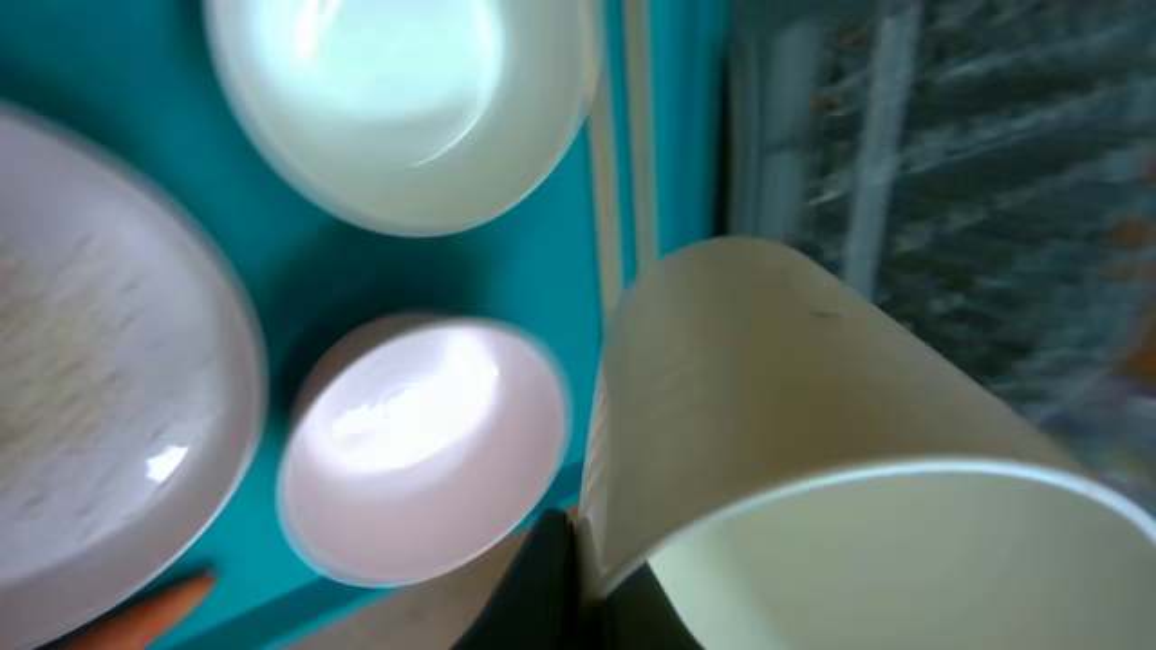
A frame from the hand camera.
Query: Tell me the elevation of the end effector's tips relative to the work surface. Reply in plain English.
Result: The fingertips are 6.9 in off the work surface.
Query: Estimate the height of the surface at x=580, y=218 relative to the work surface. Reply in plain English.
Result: The surface at x=580, y=218 is 0.0 in above the work surface.
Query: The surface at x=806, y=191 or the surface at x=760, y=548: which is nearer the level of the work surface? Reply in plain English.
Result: Of the surface at x=806, y=191 and the surface at x=760, y=548, the surface at x=806, y=191 is lower.
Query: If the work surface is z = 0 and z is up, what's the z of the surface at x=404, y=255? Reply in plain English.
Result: The surface at x=404, y=255 is 0.0 in above the work surface.
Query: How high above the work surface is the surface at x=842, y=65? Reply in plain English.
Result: Relative to the work surface, the height of the surface at x=842, y=65 is 3.0 in.
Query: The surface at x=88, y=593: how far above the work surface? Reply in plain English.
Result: The surface at x=88, y=593 is 0.7 in above the work surface.
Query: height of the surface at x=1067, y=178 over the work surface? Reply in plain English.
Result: The surface at x=1067, y=178 is 1.3 in above the work surface.
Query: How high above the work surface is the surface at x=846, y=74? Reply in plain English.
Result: Relative to the work surface, the height of the surface at x=846, y=74 is 3.1 in.
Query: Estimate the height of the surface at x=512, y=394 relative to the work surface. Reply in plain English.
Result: Measured up from the work surface, the surface at x=512, y=394 is at 1.0 in.
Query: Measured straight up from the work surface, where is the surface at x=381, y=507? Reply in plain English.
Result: Relative to the work surface, the height of the surface at x=381, y=507 is 0.7 in.
